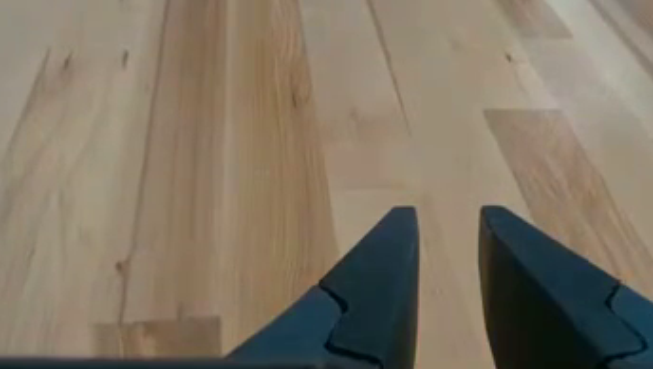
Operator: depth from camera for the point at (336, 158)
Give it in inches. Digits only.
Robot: 11.3
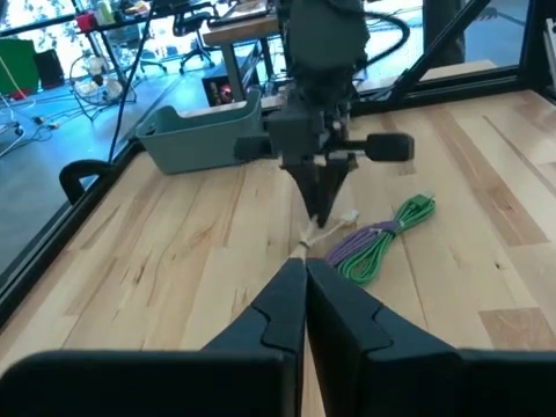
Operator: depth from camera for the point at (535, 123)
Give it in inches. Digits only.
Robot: 21.8
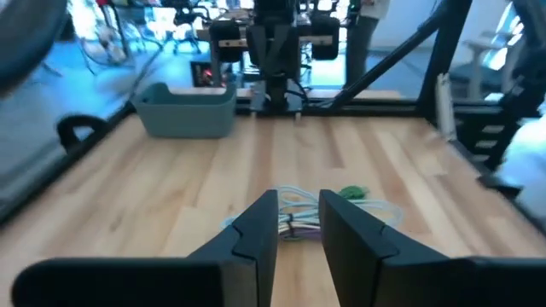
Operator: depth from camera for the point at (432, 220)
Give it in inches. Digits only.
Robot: 15.6
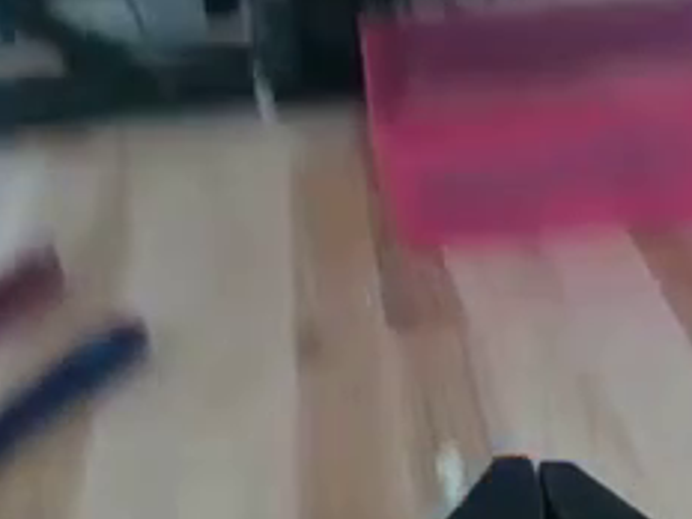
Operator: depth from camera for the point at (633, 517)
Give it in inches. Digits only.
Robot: 3.4
